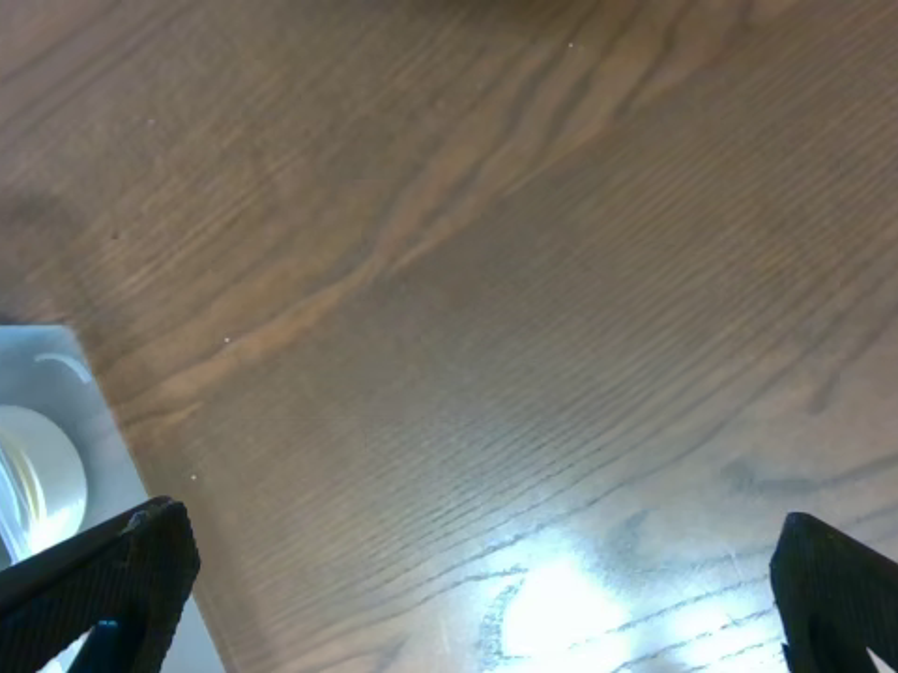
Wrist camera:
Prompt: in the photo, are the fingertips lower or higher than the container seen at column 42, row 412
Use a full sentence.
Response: In the photo, the fingertips appear lower than the container seen at column 42, row 412.

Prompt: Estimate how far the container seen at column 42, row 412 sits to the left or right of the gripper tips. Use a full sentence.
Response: Lining my fingers up with the container takes a sideways move of 0.249 meters to the left.

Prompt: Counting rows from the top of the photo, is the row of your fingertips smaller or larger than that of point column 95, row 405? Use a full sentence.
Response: The row number is larger for the fingertips.

